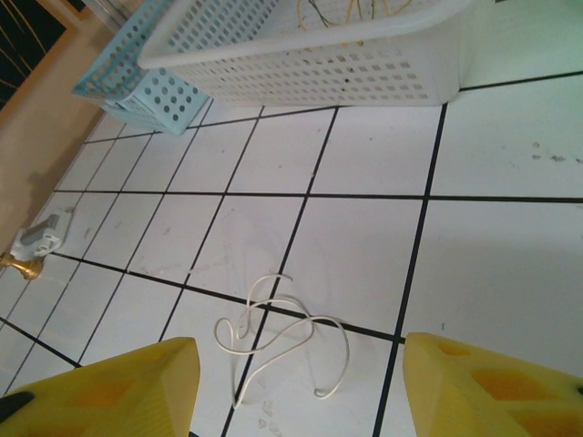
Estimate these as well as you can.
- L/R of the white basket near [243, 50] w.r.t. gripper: left
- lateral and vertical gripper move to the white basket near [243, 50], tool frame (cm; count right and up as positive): [-3.8, 6.8]
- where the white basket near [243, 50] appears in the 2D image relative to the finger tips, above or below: above
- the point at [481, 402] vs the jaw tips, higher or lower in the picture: lower
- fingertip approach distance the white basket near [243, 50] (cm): 22.8
